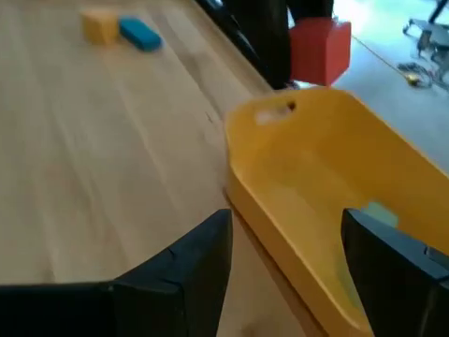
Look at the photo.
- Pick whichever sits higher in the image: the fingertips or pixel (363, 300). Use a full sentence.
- The fingertips are higher in the image.
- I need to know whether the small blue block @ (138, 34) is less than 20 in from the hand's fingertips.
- yep
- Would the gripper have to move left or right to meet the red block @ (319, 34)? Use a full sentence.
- To line up with the red block @ (319, 34), the gripper must shift right.
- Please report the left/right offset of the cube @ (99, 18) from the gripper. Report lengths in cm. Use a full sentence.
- The off-center distance of the cube @ (99, 18) from the gripper centerline is 20.8 cm left.
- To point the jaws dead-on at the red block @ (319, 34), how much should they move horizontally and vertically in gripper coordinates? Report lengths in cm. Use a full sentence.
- The sideways and vertical offset from the gripper's axis to the red block @ (319, 34) is 2.0 cm right and 6.7 cm up.
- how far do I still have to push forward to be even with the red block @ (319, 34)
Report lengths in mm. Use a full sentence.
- Along the gripper's pointing direction, the red block @ (319, 34) lies ahead of the fingertips by 87 mm.
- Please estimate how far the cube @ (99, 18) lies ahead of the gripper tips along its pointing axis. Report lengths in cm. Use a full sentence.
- The fingertips would come level with the cube @ (99, 18) after a forward move of 30.7 cm.
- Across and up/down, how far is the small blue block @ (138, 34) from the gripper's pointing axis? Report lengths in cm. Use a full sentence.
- To center the small blue block @ (138, 34) on the tool axis, the gripper moves 17.1 cm left and 8.2 cm up.
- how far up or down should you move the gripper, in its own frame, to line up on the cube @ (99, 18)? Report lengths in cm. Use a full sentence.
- The up/down offset of the cube @ (99, 18) from the tool axis, in the gripper's frame, is 9.8 cm up.
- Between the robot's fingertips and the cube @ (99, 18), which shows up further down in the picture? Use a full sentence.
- The robot's fingertips are further down in the picture.
